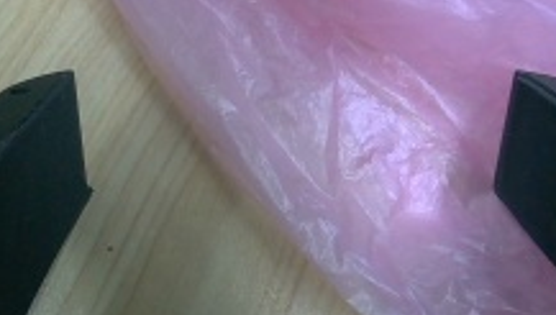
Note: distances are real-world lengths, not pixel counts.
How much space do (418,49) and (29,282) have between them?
0.247ft

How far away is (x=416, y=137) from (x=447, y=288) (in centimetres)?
2.5

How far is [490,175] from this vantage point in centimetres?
9.6

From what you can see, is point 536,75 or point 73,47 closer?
point 536,75

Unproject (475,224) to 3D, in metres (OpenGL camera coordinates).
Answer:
(0.032, -0.010, -0.093)

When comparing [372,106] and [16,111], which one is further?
[372,106]

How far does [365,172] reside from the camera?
9.4 cm

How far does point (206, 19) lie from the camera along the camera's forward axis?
102 mm

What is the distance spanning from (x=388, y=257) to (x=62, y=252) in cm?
5.9

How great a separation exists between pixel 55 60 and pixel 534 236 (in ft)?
0.32

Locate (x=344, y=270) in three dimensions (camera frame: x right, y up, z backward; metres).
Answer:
(0.010, -0.017, -0.090)

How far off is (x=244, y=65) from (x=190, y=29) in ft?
0.04

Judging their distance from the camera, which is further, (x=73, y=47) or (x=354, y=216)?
(x=73, y=47)

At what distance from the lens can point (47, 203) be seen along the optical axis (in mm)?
80

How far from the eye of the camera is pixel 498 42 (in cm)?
10.2

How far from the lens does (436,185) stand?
0.10 metres

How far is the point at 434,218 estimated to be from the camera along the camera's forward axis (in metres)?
0.09

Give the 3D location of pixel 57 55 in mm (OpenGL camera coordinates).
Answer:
(-48, 22, -116)

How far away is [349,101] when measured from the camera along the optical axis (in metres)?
0.10

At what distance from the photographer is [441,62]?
4.01 inches
